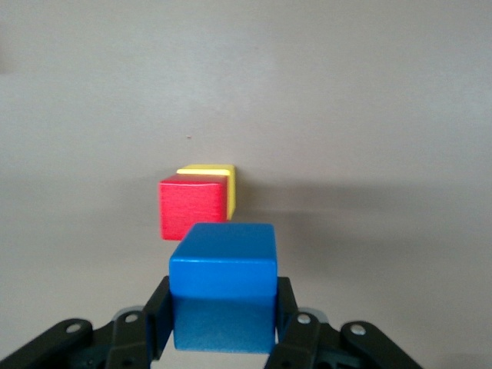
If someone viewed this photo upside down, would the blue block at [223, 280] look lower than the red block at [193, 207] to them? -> no
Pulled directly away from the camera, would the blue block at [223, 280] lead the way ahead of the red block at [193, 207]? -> no
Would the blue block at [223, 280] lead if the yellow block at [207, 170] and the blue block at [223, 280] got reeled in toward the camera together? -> yes
